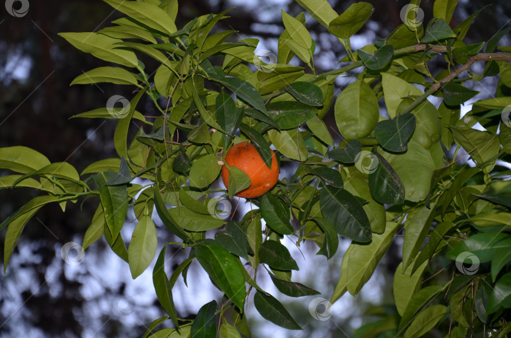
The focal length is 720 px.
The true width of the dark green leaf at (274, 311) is 2.4 centimetres.
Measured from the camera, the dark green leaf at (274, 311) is 81.5 centimetres away.
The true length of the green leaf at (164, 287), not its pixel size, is 7.8 centimetres.
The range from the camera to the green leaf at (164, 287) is 73.3 centimetres.
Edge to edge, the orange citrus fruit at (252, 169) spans 6.3 centimetres.
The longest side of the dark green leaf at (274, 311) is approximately 6.6 centimetres.
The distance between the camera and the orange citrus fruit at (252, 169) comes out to 78.1 centimetres.
